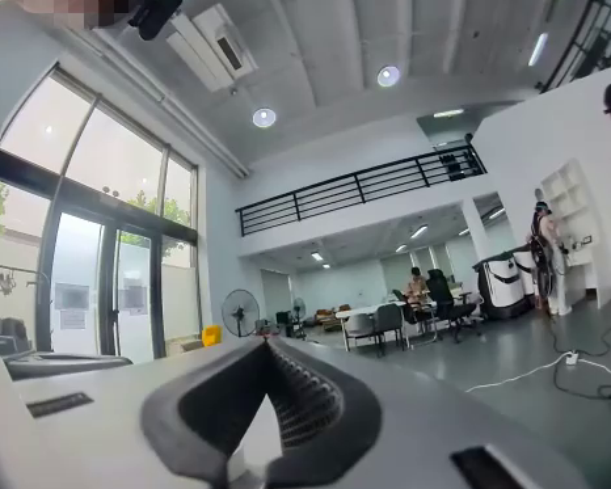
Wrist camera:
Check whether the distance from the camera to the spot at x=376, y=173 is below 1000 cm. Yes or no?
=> yes
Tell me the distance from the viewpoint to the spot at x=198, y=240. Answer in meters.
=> It's about 3.440 m away.
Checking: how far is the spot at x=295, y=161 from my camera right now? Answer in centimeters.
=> 478.8 cm, roughly.
